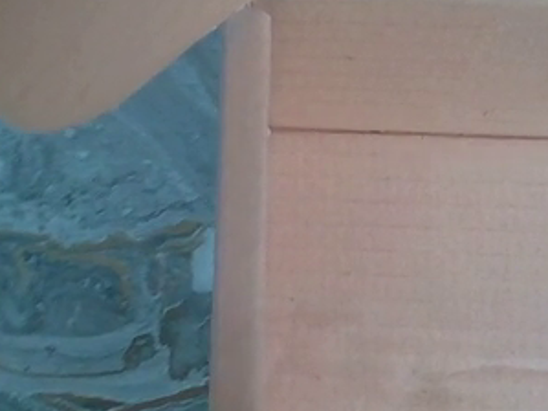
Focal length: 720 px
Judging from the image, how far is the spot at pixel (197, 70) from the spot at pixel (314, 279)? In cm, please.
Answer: I get 9.2 centimeters.
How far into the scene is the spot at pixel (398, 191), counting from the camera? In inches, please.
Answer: 5.9 inches from the camera.
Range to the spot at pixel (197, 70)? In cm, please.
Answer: It's about 21.0 centimeters away.
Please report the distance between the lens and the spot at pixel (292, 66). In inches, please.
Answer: 5.0 inches, roughly.
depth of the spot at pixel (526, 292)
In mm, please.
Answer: I'd say 149 millimeters.
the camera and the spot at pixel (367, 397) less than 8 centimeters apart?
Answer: no
